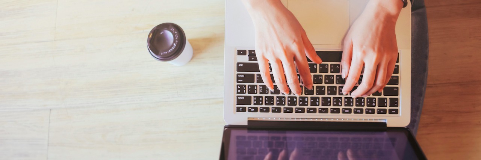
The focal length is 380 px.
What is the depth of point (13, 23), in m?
0.758
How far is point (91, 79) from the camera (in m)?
0.739
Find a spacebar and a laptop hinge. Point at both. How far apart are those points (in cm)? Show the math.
Spacebar: at (329, 56), depth ~ 65.8 cm
Laptop hinge: at (317, 123), depth ~ 66.0 cm
Offset across the image ~ 12.1 cm
Depth offset = 66.0 - 65.8 = 0.2 cm
Distance = sqrt(offset across the image**2 + depth offset**2) = sqrt(12.1**2 + 0.2**2) = 12.1 cm
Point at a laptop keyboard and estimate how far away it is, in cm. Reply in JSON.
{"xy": [314, 97], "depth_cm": 65.5}
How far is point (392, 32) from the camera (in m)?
0.642
